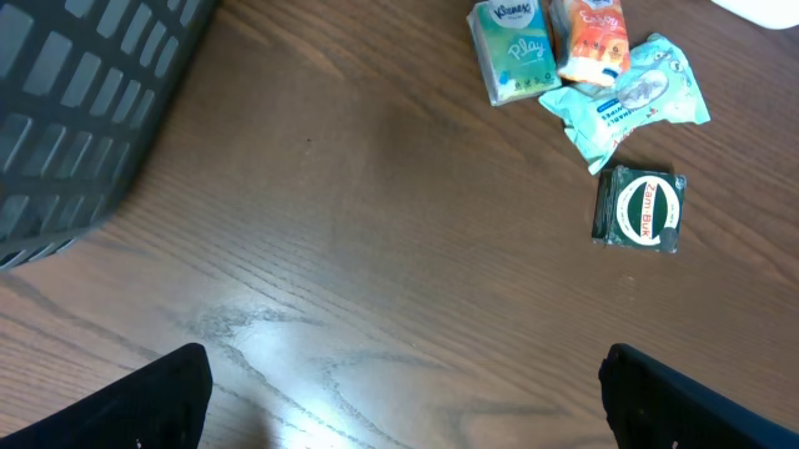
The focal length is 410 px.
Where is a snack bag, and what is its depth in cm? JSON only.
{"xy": [589, 25], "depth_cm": 29.3}
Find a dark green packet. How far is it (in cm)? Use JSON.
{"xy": [639, 195], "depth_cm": 32.3}
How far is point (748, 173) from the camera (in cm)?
35.9
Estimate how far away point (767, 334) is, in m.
0.37
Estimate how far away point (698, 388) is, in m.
0.07
